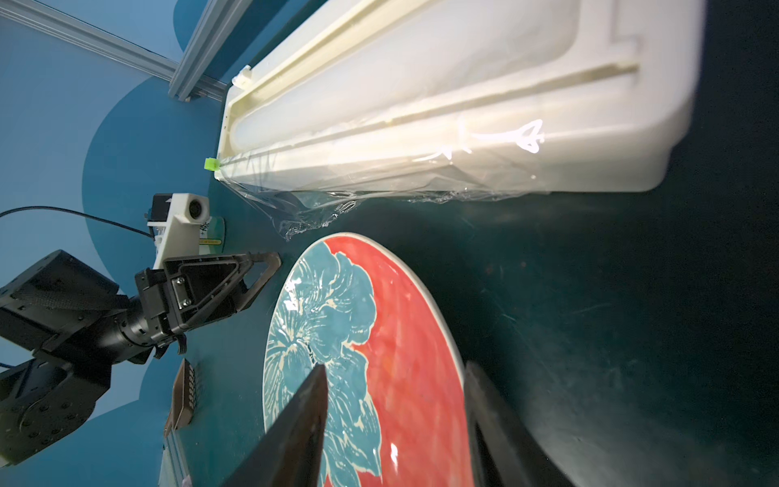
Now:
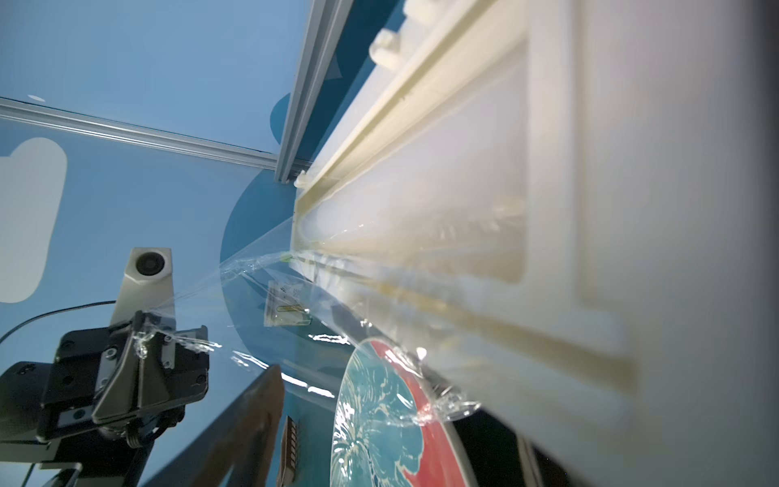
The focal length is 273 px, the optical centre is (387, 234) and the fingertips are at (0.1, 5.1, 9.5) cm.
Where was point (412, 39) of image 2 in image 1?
out of view
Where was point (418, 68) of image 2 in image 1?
out of view
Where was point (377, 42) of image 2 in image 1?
out of view
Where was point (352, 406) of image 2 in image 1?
[291, 313]
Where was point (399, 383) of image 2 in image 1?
[354, 272]
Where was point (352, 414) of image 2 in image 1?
[291, 319]
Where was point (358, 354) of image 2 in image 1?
[306, 257]
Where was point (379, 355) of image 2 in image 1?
[333, 252]
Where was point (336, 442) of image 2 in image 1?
[271, 348]
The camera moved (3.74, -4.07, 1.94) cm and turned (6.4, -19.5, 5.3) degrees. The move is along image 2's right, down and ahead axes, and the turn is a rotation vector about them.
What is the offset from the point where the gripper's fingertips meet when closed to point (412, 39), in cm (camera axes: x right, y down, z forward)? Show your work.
Same point in image 1: out of view, so can't triangulate
Depth ≈ 8.0 cm
Right of the camera ≈ 0.7 cm
Down from the camera ≈ -5.3 cm
From the fingertips = (right, down, depth) - fingertips = (0.7, -5.3, 8.0) - (0.1, 5.1, 9.5) = (0.6, -10.4, -1.5) cm
If I closed now, would that point be between the fingertips? no
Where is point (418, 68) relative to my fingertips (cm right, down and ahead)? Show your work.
Same point in image 1: out of view, so can't triangulate
Depth ≈ 8.4 cm
Right of the camera ≈ 0.9 cm
Down from the camera ≈ -4.7 cm
From the fingertips = (right, down, depth) - fingertips = (0.9, -4.7, 8.4) - (0.1, 5.1, 9.5) = (0.8, -9.8, -1.1) cm
If I closed now, would that point be between the fingertips? no
